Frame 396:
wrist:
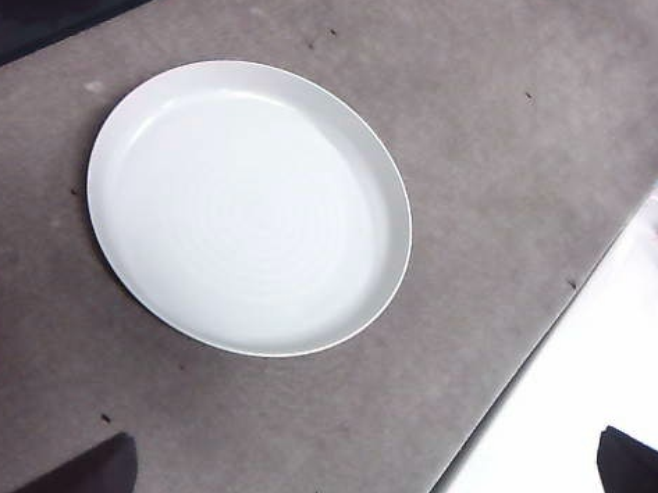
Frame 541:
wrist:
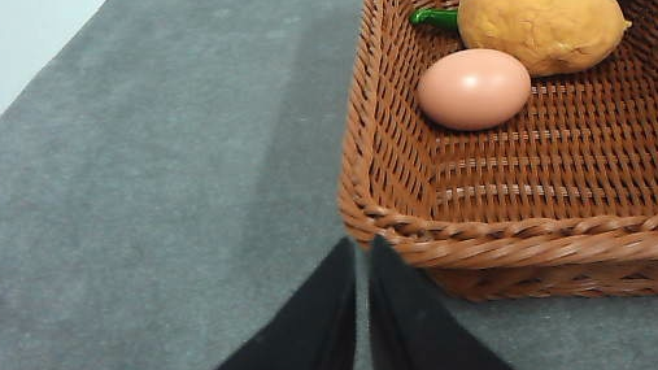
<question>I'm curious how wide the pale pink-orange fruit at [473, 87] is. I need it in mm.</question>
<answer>43</answer>
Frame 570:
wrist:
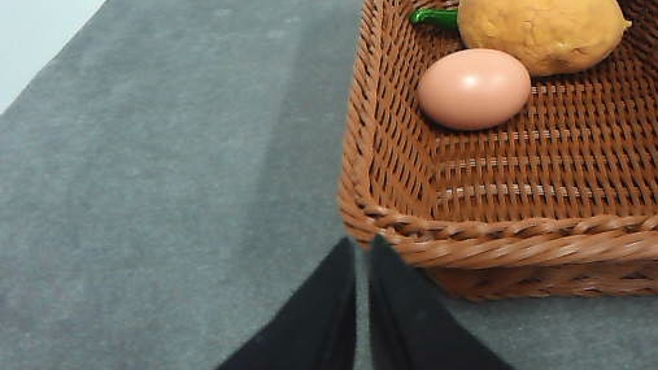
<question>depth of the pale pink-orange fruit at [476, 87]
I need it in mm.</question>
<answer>301</answer>
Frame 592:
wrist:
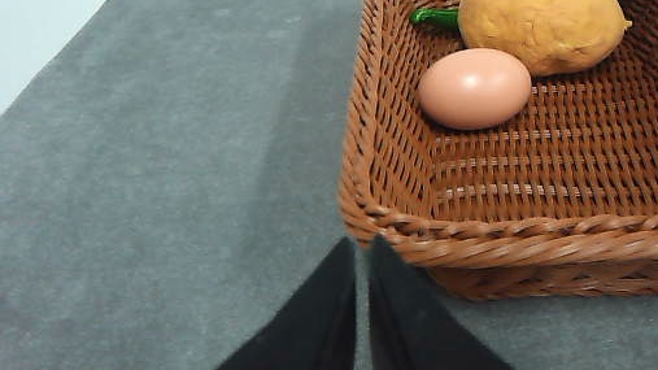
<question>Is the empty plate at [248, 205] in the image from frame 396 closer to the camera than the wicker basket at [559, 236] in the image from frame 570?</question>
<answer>nope</answer>
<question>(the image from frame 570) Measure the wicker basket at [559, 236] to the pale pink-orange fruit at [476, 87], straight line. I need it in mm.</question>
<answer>121</answer>
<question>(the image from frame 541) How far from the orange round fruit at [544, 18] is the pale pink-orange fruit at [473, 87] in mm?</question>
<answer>60</answer>
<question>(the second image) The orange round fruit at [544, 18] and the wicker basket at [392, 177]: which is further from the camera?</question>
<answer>orange round fruit</answer>
